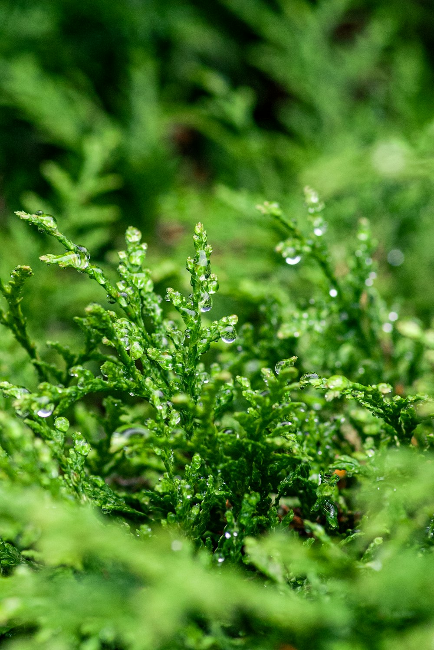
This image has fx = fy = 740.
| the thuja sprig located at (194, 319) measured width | 0.7 inches. |
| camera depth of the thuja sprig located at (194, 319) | 7.0 inches. |
